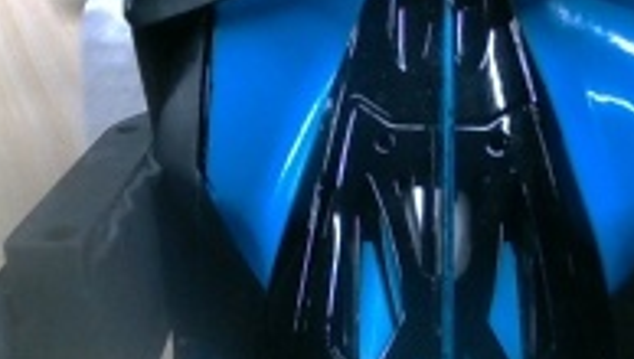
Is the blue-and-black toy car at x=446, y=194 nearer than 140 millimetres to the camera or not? yes
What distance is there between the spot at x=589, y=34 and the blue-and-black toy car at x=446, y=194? I get 22 millimetres.
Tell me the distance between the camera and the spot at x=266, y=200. It's roughly 76 millimetres from the lens.
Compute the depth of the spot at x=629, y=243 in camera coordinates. The spot at x=629, y=243 sits about 74 millimetres away.
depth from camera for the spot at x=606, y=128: About 72 millimetres from the camera.
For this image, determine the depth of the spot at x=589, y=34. 70 millimetres or so.
